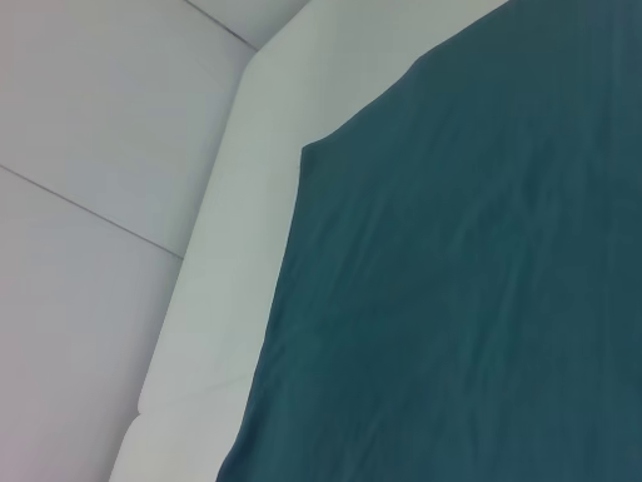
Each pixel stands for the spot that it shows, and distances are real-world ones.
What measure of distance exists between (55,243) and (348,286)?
47.4 cm

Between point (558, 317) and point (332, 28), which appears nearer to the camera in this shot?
point (558, 317)

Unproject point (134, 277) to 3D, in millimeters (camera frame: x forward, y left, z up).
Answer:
(998, 245, -48)

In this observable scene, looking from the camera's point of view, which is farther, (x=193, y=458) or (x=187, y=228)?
(x=187, y=228)

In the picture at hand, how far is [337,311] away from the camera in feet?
2.069

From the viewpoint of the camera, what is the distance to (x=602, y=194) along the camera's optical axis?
0.446 meters

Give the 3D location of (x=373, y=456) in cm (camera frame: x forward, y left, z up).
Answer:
(50.4, -3.5, -14.2)

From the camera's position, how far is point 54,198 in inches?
37.97

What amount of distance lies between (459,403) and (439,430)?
0.81 inches

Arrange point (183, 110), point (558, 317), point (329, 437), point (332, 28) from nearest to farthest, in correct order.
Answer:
1. point (558, 317)
2. point (329, 437)
3. point (332, 28)
4. point (183, 110)

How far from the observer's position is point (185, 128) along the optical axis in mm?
1117

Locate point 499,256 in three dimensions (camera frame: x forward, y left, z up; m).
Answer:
(0.494, -0.116, -0.010)

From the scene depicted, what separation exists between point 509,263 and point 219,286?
463 mm

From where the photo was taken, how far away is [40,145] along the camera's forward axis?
0.972 meters

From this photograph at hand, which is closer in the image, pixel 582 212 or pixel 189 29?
pixel 582 212

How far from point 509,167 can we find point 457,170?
6.0cm

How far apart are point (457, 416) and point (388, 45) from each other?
18.37 inches

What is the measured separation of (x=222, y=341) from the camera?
2.615 ft

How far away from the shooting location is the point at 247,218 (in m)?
0.909

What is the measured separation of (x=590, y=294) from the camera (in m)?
0.418

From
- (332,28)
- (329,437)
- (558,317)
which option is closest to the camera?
(558,317)

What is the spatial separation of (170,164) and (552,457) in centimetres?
80.2

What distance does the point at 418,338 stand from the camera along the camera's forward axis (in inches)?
20.59
